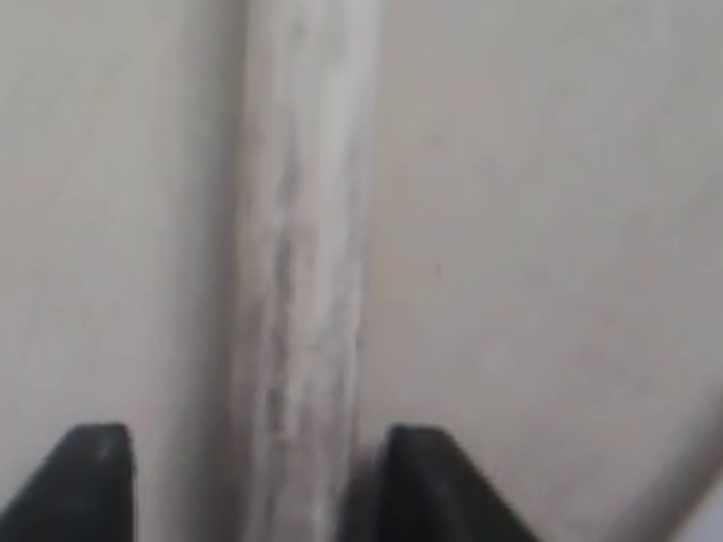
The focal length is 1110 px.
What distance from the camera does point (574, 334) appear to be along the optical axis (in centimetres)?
12.3

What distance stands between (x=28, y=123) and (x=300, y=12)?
0.118ft

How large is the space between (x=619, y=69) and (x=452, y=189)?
2.1cm

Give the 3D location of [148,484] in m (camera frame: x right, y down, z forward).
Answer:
(-0.019, 0.019, 0.100)

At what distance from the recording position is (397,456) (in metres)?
0.110

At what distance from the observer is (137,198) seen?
0.411 ft

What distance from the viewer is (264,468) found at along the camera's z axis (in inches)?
4.56

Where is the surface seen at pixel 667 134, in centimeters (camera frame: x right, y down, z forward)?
(3.1, -1.4, 11.9)

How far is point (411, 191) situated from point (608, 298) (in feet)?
0.077

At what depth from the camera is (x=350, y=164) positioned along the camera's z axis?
0.114 metres

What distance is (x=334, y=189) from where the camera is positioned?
114 millimetres

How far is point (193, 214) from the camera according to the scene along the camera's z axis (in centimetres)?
12.5

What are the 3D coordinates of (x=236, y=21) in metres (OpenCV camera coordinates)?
(-0.014, -0.027, 0.121)

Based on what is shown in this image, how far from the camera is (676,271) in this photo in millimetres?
121

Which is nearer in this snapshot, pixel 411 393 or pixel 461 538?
pixel 461 538

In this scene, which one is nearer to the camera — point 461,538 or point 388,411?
point 461,538

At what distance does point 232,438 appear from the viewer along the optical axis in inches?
4.67

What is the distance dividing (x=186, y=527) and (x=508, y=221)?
0.051 meters

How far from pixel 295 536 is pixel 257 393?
15 mm

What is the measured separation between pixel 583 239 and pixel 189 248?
0.043m
